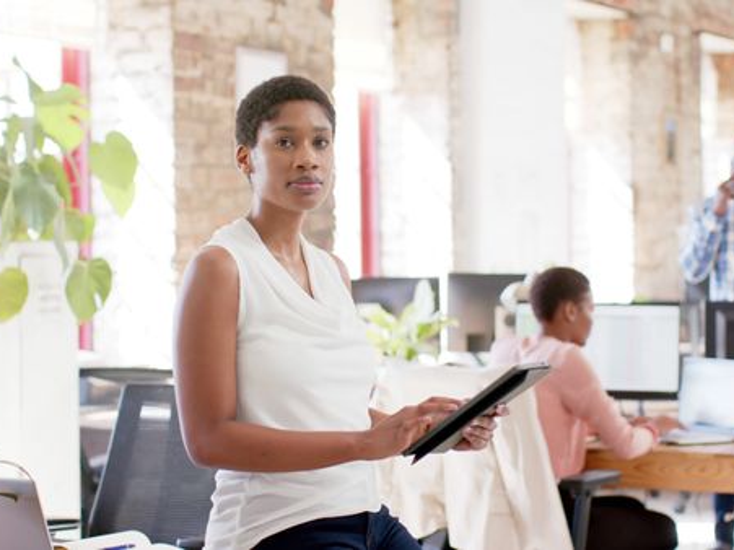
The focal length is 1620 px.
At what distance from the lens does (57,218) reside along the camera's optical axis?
4.95m

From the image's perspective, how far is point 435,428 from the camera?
2.16 metres

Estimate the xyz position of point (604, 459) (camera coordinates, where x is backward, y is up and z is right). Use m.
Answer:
(-4.54, -0.52, 0.67)

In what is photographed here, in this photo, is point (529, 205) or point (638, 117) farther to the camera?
point (638, 117)

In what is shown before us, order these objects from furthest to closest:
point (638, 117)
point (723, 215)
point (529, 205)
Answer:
point (638, 117)
point (529, 205)
point (723, 215)

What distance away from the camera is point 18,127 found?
16.1 ft

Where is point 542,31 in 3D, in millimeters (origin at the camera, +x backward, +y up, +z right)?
(-9540, 1432, 1034)

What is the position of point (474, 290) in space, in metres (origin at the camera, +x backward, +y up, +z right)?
(-6.69, -0.06, 0.44)

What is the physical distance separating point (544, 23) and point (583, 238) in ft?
6.88

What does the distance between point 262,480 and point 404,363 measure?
2293 millimetres

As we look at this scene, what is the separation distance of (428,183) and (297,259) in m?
7.01

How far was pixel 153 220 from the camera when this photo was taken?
7160 mm

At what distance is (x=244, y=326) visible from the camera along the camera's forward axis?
2.21 metres

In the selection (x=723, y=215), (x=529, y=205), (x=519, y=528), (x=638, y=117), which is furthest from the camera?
(x=638, y=117)

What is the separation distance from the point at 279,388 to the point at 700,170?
33.9 ft

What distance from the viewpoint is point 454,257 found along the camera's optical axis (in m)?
9.30

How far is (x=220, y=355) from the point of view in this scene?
2.16 m

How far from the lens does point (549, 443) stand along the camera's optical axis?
4.42 meters

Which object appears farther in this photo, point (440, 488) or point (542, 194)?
point (542, 194)

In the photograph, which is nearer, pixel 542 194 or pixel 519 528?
pixel 519 528

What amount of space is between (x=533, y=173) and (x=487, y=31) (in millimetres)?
877

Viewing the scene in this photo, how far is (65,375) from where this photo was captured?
5058 millimetres

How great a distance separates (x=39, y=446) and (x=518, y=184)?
16.4 feet
